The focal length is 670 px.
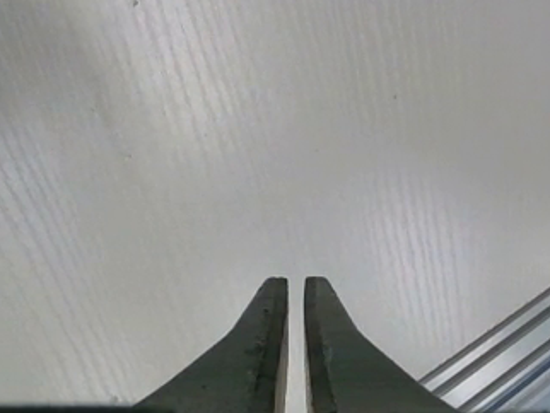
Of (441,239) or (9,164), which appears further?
(441,239)

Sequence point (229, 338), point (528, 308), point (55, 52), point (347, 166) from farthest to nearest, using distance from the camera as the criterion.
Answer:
point (528, 308) > point (347, 166) > point (55, 52) > point (229, 338)

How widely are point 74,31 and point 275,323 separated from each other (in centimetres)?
11.3

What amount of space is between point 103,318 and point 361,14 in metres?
0.14

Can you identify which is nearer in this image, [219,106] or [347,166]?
[219,106]

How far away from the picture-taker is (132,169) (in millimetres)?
211

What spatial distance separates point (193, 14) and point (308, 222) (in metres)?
0.10

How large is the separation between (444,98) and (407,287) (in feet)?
0.30

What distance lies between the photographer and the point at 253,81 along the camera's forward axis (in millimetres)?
222

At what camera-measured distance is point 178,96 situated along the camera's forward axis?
210 mm

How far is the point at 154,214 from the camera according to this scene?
0.22 meters

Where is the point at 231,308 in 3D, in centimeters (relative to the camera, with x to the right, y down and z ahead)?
(-1.7, 4.0, 25.6)

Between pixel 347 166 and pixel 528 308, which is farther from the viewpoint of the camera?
pixel 528 308

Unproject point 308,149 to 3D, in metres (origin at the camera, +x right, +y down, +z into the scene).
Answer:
(0.012, -0.021, 0.246)

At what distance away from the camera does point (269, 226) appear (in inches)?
9.86

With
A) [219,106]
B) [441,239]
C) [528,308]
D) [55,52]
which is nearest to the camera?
[55,52]

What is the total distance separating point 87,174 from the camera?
0.20 metres

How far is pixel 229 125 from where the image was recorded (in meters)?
0.22

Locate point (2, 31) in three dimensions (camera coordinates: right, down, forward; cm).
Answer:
(-7.2, -4.6, 17.5)

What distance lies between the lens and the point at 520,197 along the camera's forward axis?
1.084 feet

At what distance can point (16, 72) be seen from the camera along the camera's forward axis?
7.13 inches

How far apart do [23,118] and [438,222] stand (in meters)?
0.19

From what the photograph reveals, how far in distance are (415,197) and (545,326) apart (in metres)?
0.17
